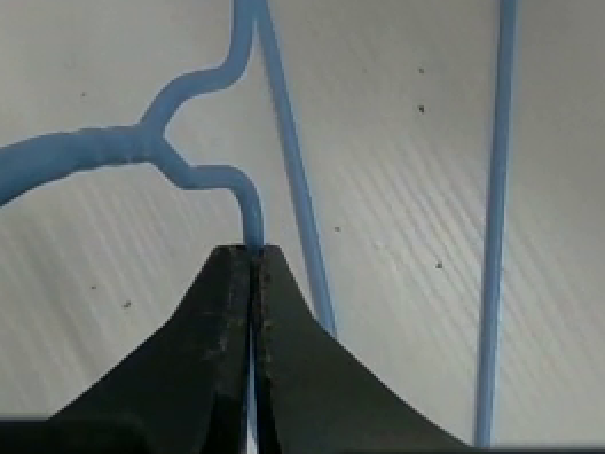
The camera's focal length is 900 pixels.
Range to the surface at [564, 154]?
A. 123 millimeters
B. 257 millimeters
B
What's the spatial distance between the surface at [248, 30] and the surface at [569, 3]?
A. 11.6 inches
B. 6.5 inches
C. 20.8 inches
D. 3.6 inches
D
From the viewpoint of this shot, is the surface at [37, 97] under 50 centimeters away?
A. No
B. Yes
B
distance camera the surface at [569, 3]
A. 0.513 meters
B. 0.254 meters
B
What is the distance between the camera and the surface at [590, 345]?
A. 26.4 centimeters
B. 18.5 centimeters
A
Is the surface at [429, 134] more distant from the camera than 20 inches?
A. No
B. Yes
A
